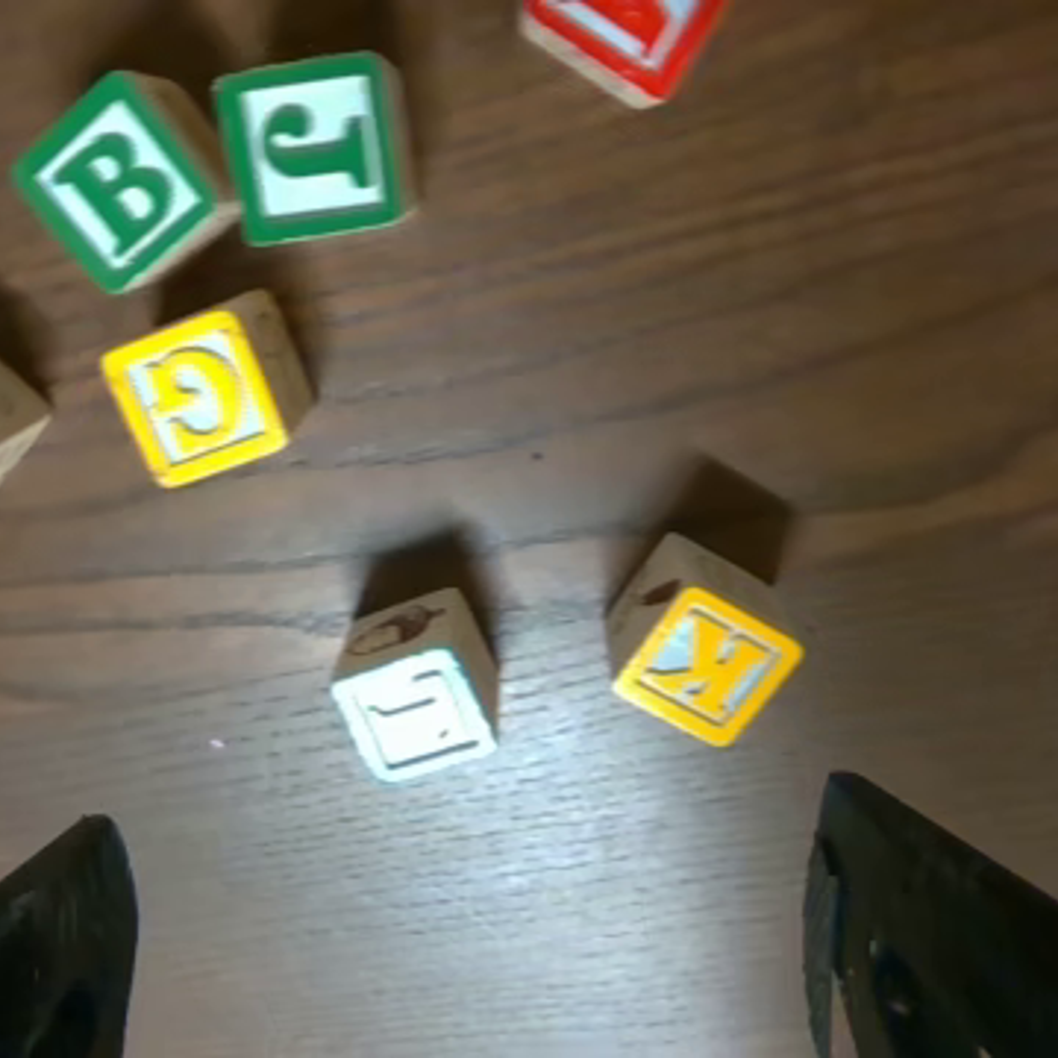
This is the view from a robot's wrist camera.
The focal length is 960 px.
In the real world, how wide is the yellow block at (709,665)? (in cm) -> around 3.0cm
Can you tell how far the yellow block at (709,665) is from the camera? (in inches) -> around 8.1in
